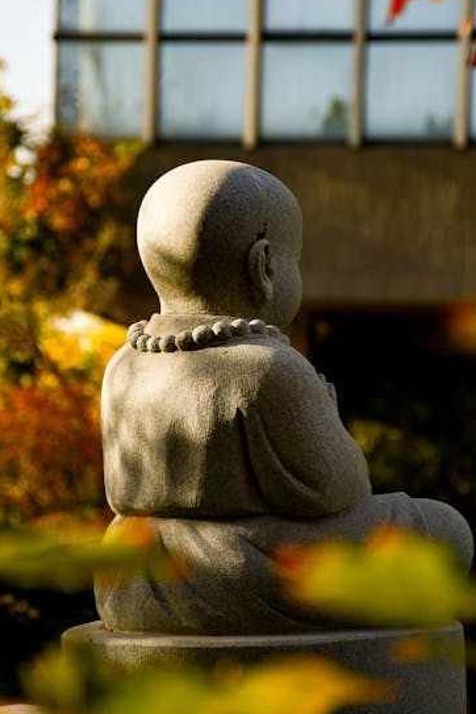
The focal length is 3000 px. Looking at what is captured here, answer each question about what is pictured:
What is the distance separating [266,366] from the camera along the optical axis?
310 inches

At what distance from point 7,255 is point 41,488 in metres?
3.44

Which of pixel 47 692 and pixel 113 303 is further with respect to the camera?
pixel 113 303

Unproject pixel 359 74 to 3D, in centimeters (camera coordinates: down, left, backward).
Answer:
(-234, -101, -2478)

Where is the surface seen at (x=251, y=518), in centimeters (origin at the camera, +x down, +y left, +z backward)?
(43, -4, -807)

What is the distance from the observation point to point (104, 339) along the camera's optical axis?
31583mm

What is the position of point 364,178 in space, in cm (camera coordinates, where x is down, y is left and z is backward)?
(-145, -103, -2429)

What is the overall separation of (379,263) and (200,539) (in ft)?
54.3

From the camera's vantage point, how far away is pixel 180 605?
8.01m

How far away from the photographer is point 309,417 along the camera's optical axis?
26.1 feet

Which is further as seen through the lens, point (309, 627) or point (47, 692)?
point (309, 627)

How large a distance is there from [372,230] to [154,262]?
52.7 feet

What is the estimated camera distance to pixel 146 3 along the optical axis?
25.0 metres

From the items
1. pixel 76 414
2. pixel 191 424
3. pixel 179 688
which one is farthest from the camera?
pixel 76 414

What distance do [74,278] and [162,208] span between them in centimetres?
1769

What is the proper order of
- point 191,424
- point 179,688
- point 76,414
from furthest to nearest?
1. point 76,414
2. point 191,424
3. point 179,688

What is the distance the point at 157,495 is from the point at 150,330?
0.54 metres

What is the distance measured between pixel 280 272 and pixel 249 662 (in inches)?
50.4

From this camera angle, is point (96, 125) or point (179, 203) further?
point (96, 125)

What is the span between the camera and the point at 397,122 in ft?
80.7

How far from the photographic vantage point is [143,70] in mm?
25164

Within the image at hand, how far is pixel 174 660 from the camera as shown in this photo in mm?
7730

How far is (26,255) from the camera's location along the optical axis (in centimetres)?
2622
